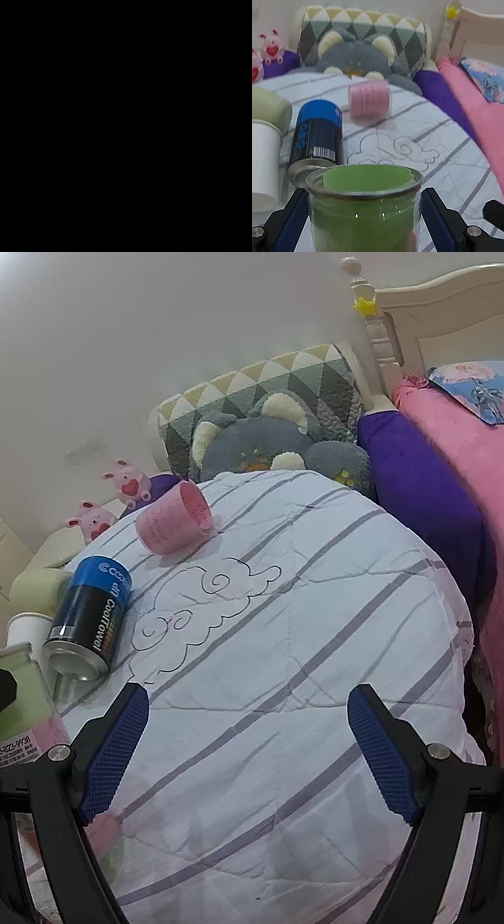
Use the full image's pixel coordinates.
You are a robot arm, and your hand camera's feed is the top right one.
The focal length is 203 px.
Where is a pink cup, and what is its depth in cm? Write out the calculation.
Pixel: (370, 98)
Endpoints: (349, 100), (390, 100)
Apparent span = 390 - 349 = 41 px
Actual span ≈ 6.9 cm
Distance = focal length * actual span / apparent span = 203 * 6.9 / 41 = 34.2 cm
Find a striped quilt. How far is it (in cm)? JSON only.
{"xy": [434, 172], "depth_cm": 27.9}
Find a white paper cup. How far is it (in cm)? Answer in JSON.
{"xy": [253, 166], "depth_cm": 18.0}
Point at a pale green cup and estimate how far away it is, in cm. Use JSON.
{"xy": [253, 109], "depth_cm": 24.4}
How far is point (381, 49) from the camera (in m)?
0.865
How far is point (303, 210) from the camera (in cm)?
10.5
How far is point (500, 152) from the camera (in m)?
0.578
